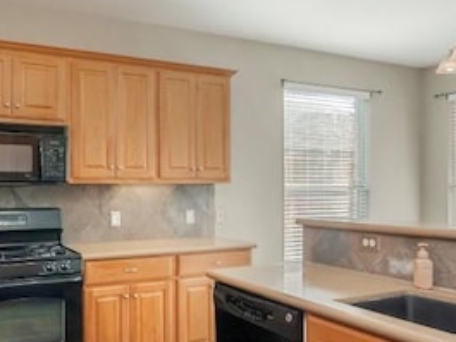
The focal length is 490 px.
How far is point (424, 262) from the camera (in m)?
2.102
